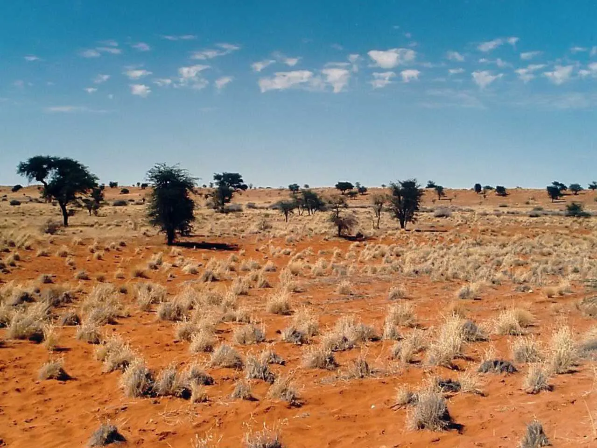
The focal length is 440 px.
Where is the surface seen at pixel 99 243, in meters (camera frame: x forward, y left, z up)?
(29.83, 13.33, -1.28)

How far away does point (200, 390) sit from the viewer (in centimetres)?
723

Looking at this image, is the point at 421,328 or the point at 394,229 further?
the point at 394,229

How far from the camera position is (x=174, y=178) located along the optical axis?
34.3 m

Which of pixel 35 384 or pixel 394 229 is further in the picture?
pixel 394 229

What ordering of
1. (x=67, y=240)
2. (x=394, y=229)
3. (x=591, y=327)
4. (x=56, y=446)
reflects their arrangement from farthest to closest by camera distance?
1. (x=394, y=229)
2. (x=67, y=240)
3. (x=591, y=327)
4. (x=56, y=446)

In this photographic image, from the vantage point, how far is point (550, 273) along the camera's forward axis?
64.5 ft

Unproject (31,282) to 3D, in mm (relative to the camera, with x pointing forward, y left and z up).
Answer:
(16469, 9898, -2159)

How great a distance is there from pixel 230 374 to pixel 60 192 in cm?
4349

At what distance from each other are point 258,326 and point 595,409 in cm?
722

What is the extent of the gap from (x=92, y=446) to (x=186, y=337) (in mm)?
4936

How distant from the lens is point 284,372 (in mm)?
8391

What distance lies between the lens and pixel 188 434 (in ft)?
20.3

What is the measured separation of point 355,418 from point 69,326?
875 centimetres

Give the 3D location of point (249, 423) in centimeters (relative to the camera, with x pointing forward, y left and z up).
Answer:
(640, 70, -286)

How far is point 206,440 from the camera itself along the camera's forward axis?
577 cm

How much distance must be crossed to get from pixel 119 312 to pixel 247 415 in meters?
7.73

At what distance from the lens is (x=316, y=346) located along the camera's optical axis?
32.3 ft

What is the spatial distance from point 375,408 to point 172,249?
80.0ft

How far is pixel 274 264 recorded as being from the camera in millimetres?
24625

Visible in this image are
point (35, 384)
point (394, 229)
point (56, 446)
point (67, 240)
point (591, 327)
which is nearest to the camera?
point (56, 446)

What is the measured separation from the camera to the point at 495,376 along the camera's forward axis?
7531mm
